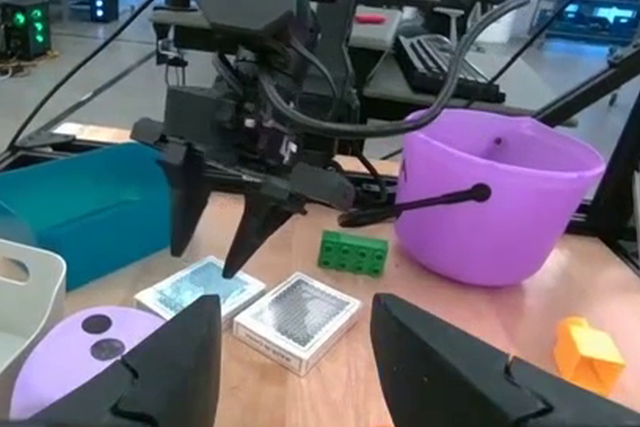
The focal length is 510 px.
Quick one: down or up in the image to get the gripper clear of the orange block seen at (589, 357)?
up
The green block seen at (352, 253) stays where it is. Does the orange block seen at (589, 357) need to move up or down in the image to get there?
up
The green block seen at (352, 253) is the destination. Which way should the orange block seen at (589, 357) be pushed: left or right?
left
